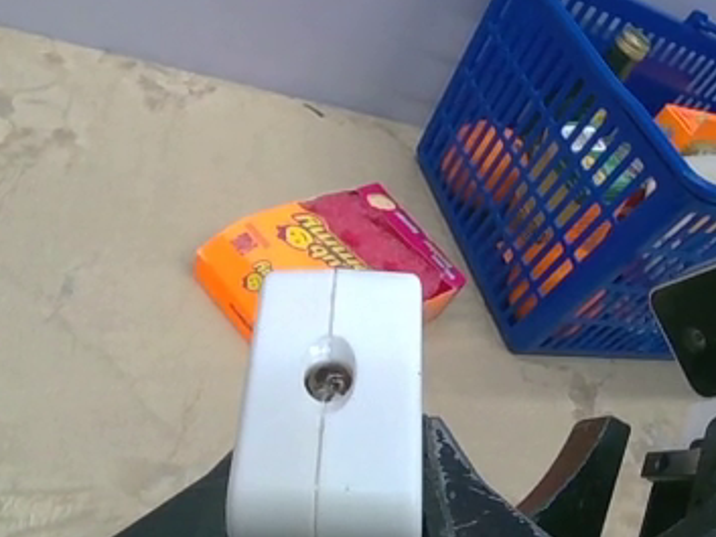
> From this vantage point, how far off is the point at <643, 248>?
About 504 millimetres
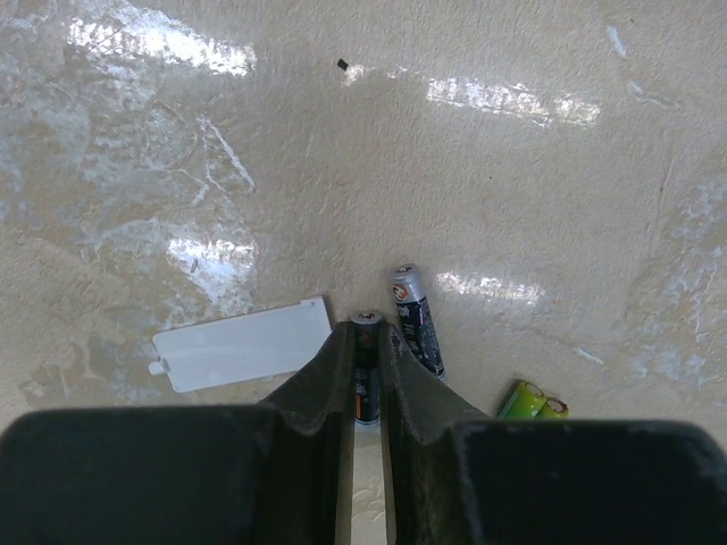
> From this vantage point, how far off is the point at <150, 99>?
About 129 millimetres
